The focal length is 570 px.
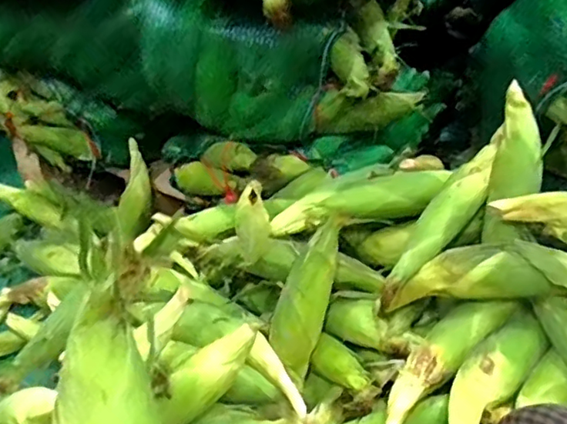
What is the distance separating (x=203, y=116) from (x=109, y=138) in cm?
38.3

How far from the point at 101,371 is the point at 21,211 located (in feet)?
4.443

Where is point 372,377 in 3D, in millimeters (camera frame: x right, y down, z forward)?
(136, 253, 860)

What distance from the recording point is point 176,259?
1102mm

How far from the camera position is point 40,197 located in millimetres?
1524

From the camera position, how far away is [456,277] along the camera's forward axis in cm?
82.1

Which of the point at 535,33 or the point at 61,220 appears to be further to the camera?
the point at 61,220

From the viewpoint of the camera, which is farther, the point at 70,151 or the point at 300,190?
the point at 70,151

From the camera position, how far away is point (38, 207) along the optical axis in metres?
1.487

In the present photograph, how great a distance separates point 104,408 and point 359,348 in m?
0.652

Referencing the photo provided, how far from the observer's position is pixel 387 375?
0.864m

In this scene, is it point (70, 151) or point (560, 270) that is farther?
point (70, 151)

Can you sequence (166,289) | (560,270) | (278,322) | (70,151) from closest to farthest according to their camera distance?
(560,270), (278,322), (166,289), (70,151)

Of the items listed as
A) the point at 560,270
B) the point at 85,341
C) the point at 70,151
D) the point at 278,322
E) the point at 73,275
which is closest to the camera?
the point at 85,341

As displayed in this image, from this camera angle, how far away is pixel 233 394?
2.861 ft

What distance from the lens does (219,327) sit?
926 millimetres

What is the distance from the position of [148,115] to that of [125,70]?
0.385 feet

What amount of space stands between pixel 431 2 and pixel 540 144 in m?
0.544

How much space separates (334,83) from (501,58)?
293mm

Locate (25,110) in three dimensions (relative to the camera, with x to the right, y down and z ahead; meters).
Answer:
(-0.616, -0.243, 1.385)

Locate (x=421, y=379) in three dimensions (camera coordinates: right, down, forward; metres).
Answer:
(0.196, 0.240, 0.802)

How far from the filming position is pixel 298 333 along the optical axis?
89.9cm

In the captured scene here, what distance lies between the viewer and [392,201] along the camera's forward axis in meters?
0.956
